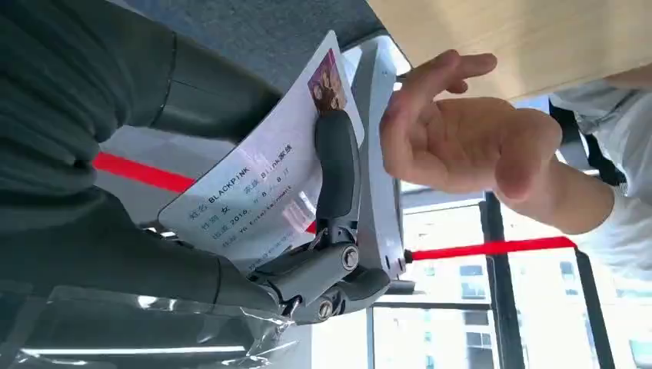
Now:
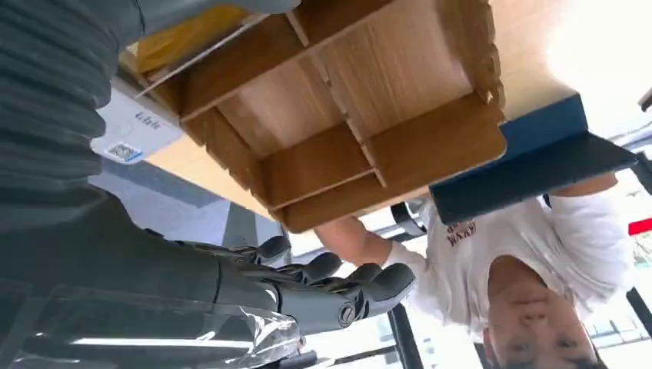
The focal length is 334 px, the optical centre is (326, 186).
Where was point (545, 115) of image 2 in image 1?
out of view
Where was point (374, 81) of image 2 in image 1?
out of view
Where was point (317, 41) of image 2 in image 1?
out of view
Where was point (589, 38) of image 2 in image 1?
out of view
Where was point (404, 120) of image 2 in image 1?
out of view
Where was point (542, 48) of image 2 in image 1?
out of view
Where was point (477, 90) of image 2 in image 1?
out of view
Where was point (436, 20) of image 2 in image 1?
out of view
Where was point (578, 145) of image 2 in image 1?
out of view
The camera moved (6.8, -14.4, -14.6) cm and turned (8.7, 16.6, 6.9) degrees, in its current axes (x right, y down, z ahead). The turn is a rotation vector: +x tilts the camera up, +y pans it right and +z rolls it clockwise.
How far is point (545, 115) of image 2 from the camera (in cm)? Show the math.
Same point in image 1: out of view, so can't triangulate
Depth by eye ~ 49.5 cm
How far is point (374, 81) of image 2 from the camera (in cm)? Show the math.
Same point in image 1: out of view, so can't triangulate
Depth by eye ~ 27.1 cm
